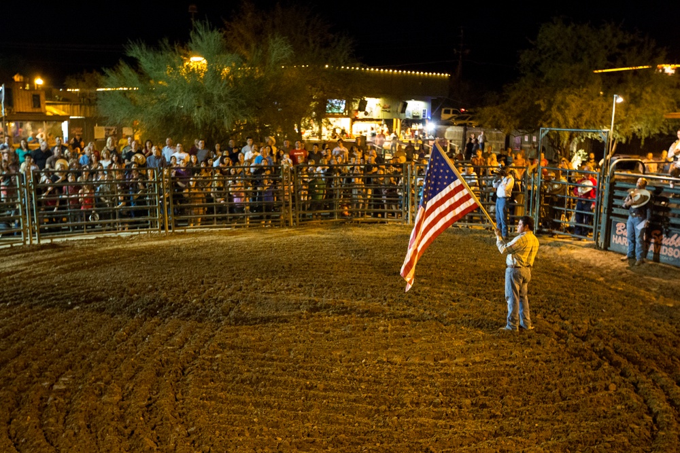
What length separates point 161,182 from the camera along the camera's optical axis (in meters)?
15.6

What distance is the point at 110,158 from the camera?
16.6 metres

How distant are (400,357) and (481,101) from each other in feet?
150

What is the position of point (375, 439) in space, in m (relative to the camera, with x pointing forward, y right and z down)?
(5.47, 0.29, 1.73)

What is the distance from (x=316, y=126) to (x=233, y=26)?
7050 millimetres

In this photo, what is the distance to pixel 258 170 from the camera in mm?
16469

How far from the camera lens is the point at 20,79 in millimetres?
37094

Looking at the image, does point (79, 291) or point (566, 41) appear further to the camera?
point (566, 41)

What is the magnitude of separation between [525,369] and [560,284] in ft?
13.5

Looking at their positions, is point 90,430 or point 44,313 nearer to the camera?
point 90,430

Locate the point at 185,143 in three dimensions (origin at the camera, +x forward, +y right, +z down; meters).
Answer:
(22.36, -5.11, -2.75)

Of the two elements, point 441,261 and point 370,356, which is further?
point 441,261

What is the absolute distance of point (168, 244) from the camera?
46.5 feet

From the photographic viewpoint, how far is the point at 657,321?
8953mm

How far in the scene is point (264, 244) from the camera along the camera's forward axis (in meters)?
14.2

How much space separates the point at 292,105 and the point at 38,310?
16.2 meters

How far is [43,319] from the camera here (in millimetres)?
8758

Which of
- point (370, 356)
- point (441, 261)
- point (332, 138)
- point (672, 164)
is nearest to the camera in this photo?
point (370, 356)

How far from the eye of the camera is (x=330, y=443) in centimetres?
542

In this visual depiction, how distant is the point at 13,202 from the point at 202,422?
10367 mm

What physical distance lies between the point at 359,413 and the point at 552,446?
164 centimetres

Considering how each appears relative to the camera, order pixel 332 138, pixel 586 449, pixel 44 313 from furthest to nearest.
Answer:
1. pixel 332 138
2. pixel 44 313
3. pixel 586 449

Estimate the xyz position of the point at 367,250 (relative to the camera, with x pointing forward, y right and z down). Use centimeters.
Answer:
(1336, 55, 49)
